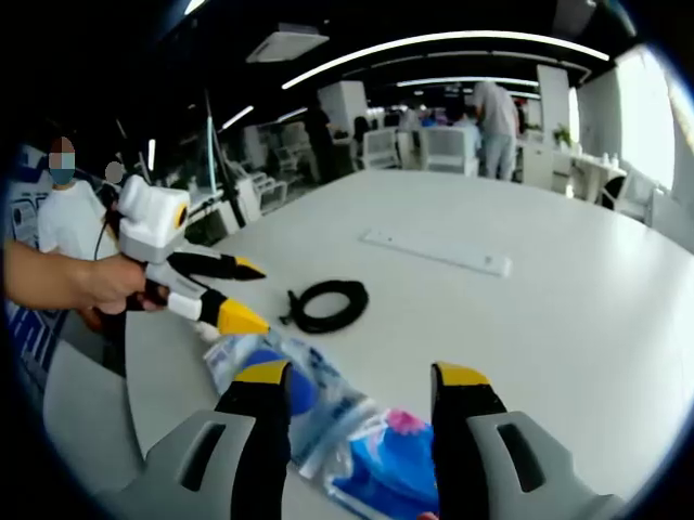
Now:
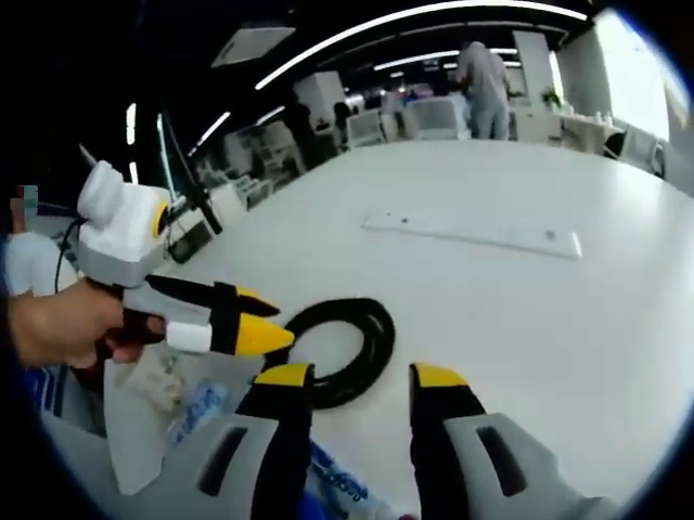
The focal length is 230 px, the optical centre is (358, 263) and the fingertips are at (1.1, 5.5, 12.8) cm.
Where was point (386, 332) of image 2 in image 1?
[362, 300]
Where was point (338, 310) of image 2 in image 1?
[333, 286]
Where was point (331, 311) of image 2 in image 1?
[330, 287]
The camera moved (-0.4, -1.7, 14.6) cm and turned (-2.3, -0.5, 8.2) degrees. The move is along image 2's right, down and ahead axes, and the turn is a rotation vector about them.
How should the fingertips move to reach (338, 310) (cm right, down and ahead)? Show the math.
Match in image 1: (333, 286)
Lens distortion: small
Without the rotation = (333, 286) rotated by (2.3, 0.5, -8.2) degrees = (338, 280)
Disparity in y = 280 - 310 = -30 px
Pixels from centre = 280 - 263 = 17 px
Depth = (focal length * move down - pixels from centre * move ahead) / disparity = (230 * (-1.7) - 17 * 14.6) / (-30) = (-391 - 248.2) / (-30) = -639.2 / (-30) = 21.3 cm
Right of the camera = (x - centre x) * depth / focal length = (338 - 358) * 21.3 / 230 = -1.9 cm
Down from the camera = (y - centre y) * depth / focal length = (310 - 263) * 21.3 / 230 = 4.4 cm
Offset = (right, down, depth) - fingertips = (-1.9, 4.4, 21.3) - (1.1, 5.5, 12.8) = (-3.0, -1.1, 8.5) cm
Between the fingers? no
